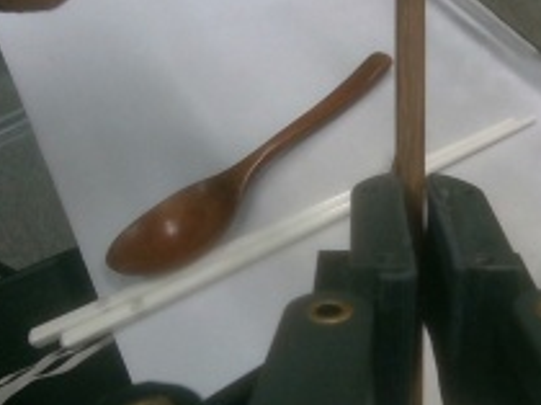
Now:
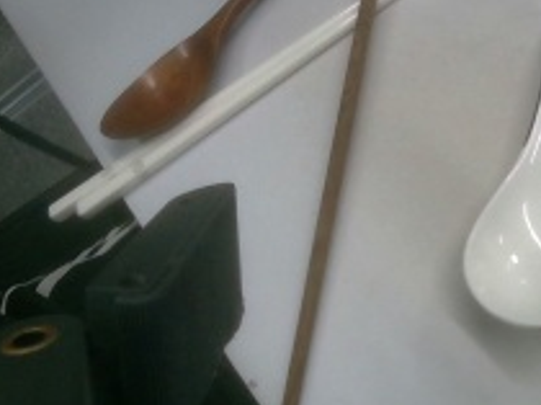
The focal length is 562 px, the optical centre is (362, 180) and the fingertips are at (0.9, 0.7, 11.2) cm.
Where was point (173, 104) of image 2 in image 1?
[185, 244]
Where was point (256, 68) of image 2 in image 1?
[275, 220]
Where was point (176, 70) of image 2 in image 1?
[193, 208]
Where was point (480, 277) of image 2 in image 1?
out of view
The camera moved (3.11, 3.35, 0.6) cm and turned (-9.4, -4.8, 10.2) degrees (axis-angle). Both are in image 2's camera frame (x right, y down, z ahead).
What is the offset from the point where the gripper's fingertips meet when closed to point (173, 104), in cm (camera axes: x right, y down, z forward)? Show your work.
In image 1: (185, 244)
Lens distortion: small
With the camera's turn undone = (185, 244) rotated by (9.4, 4.8, -10.2) degrees = (242, 177)
Parallax in y = 177 - 104 = 73 px
Pixels from centre = 177 - 180 = -3 px
Depth = (focal length * move down - pixels from centre * move ahead) / parallax = (562 * 3.35 - (-3) * 0.6) / 73 = (1882.7 - (-1.8)) / 73 = 1884.5 / 73 = 25.8 cm
Right of the camera = (x - centre x) * depth / focal length = (173 - 362) * 25.8 / 562 = -8.7 cm
Down from the camera = (y - centre y) * depth / focal length = (104 - 180) * 25.8 / 562 = -3.5 cm
Offset = (right, down, depth) - fingertips = (-8.7, -3.5, 25.8) - (0.9, 0.7, 11.2) = (-9.6, -4.2, 14.6) cm
Between the fingers? no
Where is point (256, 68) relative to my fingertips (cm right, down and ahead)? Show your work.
In image 1: (275, 220)
Lens distortion: small
With the camera's turn undone = (275, 220) rotated by (9.4, 4.8, -10.2) degrees = (323, 139)
Parallax in y = 139 - 68 = 71 px
Pixels from centre = 139 - 180 = -41 px
Depth = (focal length * move down - pixels from centre * move ahead) / parallax = (562 * 3.35 - (-41) * 0.6) / 71 = (1882.7 - (-24.6)) / 71 = 1907.3 / 71 = 26.9 cm
Right of the camera = (x - centre x) * depth / focal length = (256 - 362) * 26.9 / 562 = -5.1 cm
Down from the camera = (y - centre y) * depth / focal length = (68 - 180) * 26.9 / 562 = -5.4 cm
Offset = (right, down, depth) - fingertips = (-5.1, -5.4, 26.9) - (0.9, 0.7, 11.2) = (-6.0, -6.1, 15.7) cm
Between the fingers? no
